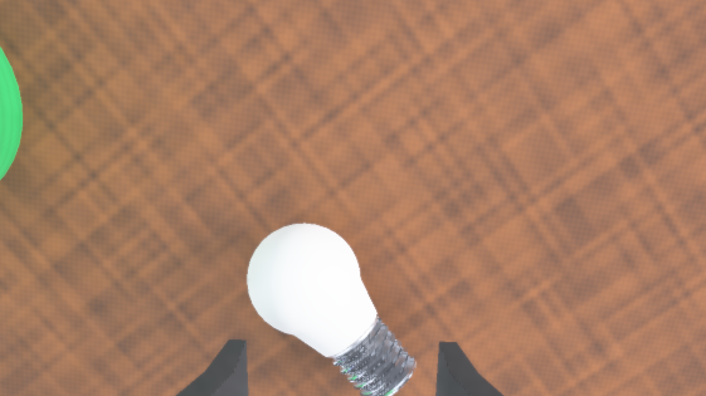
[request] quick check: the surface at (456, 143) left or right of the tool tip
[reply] Right.
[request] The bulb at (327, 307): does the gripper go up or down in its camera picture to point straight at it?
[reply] Looks like up.
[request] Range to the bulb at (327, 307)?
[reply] About 142 mm from the camera.
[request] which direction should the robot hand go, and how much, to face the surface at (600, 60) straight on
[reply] Roughly 63 mm right and 71 mm up.
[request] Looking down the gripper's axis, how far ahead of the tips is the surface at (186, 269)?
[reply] Looks like 25 mm.
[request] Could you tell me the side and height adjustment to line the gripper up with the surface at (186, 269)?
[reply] 41 mm left and 19 mm up.
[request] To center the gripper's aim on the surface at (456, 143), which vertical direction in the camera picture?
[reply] Up.
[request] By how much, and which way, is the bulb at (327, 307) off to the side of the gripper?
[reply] About 3 mm left.
